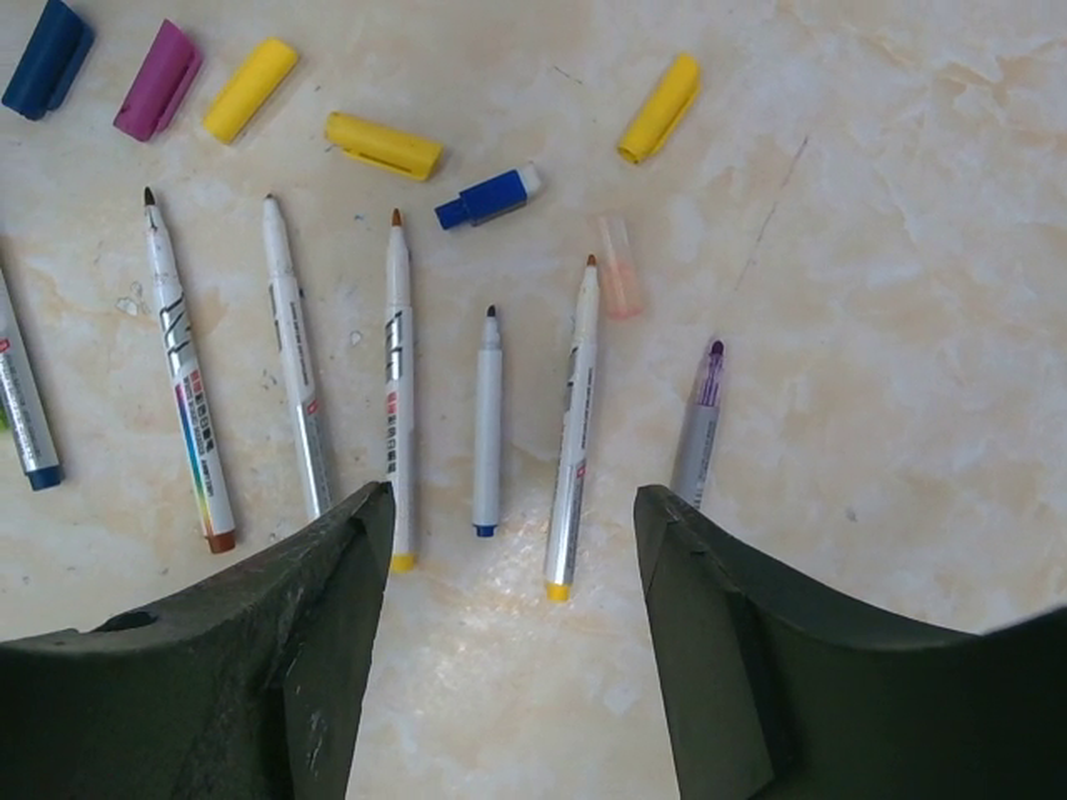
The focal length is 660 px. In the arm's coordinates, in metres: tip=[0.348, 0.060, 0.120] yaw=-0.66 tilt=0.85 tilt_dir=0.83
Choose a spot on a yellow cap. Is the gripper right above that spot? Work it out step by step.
Yellow cap: pixel (382, 145)
Spot straight below the gripper: (496, 451)
Error right in the image ≈ -0.042 m
Error up in the image ≈ 0.111 m
Image right, in the arm's axes = (cos(yaw), sin(yaw)) = (cos(-0.66), sin(-0.66)) = (0.790, -0.613)
Image up, in the arm's axes = (-sin(yaw), cos(yaw)) = (0.613, 0.790)
Move = error right · image right + error up · image up = -0.042 · (0.790, -0.613) + 0.111 · (0.613, 0.790) = (0.035, 0.113) m
Goal = tip + move = (0.348, 0.060) + (0.035, 0.113) = (0.383, 0.173) m
Length of the move = √(0.035² + 0.113²) = 0.118 m
Lined up (within 0.02 m)? 0.118 ≥ 0.02, so no
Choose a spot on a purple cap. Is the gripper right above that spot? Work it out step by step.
Purple cap: pixel (157, 79)
Spot straight below the gripper: (496, 451)
Error right in the image ≈ -0.120 m
Error up in the image ≈ 0.132 m
Image right, in the arm's axes = (cos(yaw), sin(yaw)) = (cos(-0.66), sin(-0.66)) = (0.790, -0.613)
Image up, in the arm's axes = (-sin(yaw), cos(yaw)) = (0.613, 0.790)
Move = error right · image right + error up · image up = -0.120 · (0.790, -0.613) + 0.132 · (0.613, 0.790) = (-0.014, 0.178) m
Goal = tip + move = (0.348, 0.060) + (-0.014, 0.178) = (0.334, 0.238) m
Length of the move = √((-0.014)² + 0.178²) = 0.179 m
Lined up (within 0.02 m)? 0.179 ≥ 0.02, so no
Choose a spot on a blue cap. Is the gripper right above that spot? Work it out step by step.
Blue cap: pixel (489, 195)
Spot straight below the gripper: (496, 451)
Error right in the image ≈ -0.003 m
Error up in the image ≈ 0.094 m
Image right, in the arm's axes = (cos(yaw), sin(yaw)) = (cos(-0.66), sin(-0.66)) = (0.790, -0.613)
Image up, in the arm's axes = (-sin(yaw), cos(yaw)) = (0.613, 0.790)
Move = error right · image right + error up · image up = -0.003 · (0.790, -0.613) + 0.094 · (0.613, 0.790) = (0.055, 0.076) m
Goal = tip + move = (0.348, 0.060) + (0.055, 0.076) = (0.403, 0.136) m
Length of the move = √(0.055² + 0.076²) = 0.094 m
Lined up (within 0.02 m)? 0.094 ≥ 0.02, so no
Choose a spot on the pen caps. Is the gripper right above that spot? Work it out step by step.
Pen caps: pixel (250, 89)
Spot straight below the gripper: (496, 451)
Error right in the image ≈ -0.088 m
Error up in the image ≈ 0.129 m
Image right, in the arm's axes = (cos(yaw), sin(yaw)) = (cos(-0.66), sin(-0.66)) = (0.790, -0.613)
Image up, in the arm's axes = (-sin(yaw), cos(yaw)) = (0.613, 0.790)
Move = error right · image right + error up · image up = -0.088 · (0.790, -0.613) + 0.129 · (0.613, 0.790) = (0.010, 0.156) m
Goal = tip + move = (0.348, 0.060) + (0.010, 0.156) = (0.358, 0.216) m
Length of the move = √(0.010² + 0.156²) = 0.156 m
Lined up (within 0.02 m)? 0.156 ≥ 0.02, so no
